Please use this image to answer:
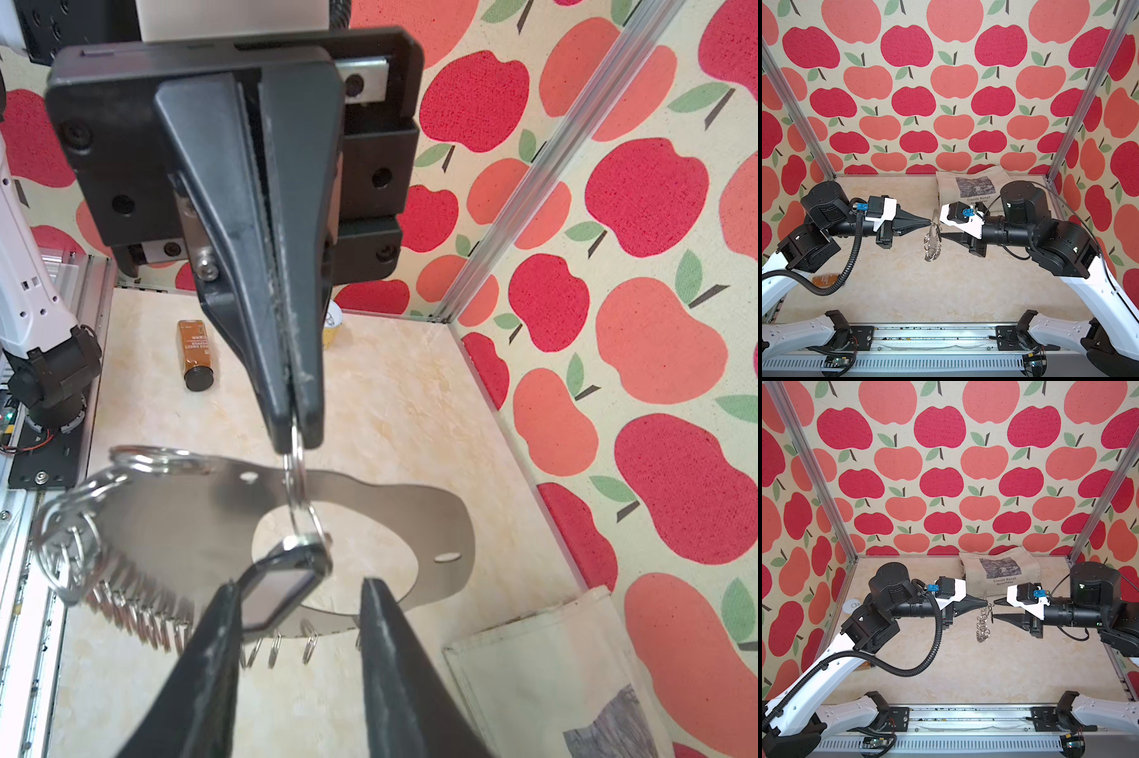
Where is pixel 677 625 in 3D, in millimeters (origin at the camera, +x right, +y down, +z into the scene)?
(384, 305, 664)

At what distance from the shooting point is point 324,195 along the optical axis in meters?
0.09

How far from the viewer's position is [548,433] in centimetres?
83.4

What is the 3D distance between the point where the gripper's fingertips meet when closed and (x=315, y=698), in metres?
0.47

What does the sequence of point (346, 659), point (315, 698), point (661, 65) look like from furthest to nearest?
point (661, 65)
point (346, 659)
point (315, 698)

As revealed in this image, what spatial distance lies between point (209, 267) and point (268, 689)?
47.8 centimetres

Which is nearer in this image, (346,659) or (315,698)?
(315,698)

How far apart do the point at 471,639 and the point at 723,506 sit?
1.162ft

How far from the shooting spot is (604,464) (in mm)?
751

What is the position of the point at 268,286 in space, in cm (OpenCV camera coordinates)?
(-2.2, -1.7, 8.0)

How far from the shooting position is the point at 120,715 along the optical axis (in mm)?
376

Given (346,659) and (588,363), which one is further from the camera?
(588,363)

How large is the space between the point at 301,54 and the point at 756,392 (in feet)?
2.27

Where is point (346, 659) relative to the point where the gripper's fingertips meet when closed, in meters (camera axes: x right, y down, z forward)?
(-0.023, 0.256, 0.410)

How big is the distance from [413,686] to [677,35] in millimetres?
899

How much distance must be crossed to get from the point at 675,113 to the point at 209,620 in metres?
0.85

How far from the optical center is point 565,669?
52.2cm

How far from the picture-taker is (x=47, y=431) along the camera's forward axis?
0.46m

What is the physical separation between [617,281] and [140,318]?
0.77 m

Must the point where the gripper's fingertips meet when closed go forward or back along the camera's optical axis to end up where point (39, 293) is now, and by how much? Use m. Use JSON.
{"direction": "forward", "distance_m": 0.272}

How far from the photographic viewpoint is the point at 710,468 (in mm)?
640

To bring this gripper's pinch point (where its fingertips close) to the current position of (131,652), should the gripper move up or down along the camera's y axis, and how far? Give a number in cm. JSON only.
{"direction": "down", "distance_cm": 21.6}

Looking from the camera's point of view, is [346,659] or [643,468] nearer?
[346,659]

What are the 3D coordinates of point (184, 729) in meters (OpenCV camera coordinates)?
(-0.028, 0.048, 0.059)

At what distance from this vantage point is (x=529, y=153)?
82.2 centimetres

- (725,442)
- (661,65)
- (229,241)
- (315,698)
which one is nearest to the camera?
(229,241)

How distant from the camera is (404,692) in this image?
0.226 ft
